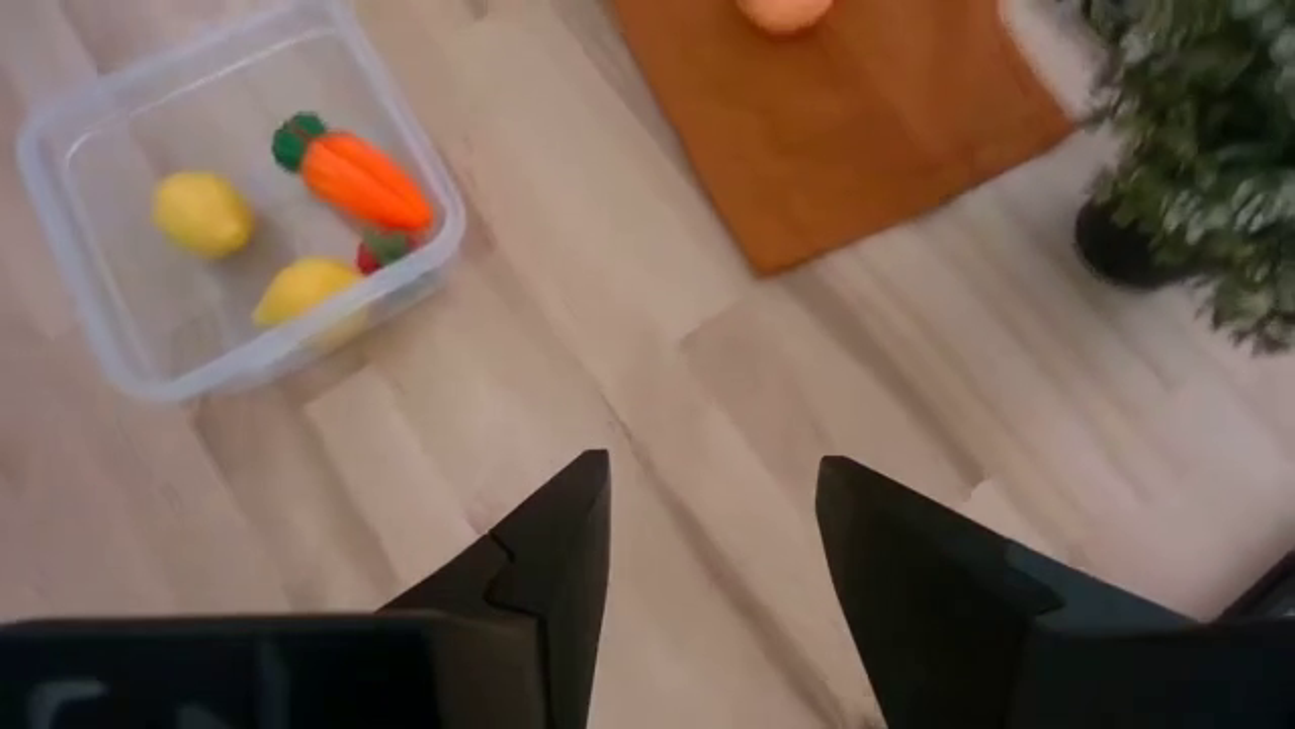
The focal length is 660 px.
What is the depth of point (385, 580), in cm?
32.5
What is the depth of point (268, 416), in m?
0.345
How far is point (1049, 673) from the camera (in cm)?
5.7
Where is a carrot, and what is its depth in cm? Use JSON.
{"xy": [349, 171], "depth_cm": 34.1}
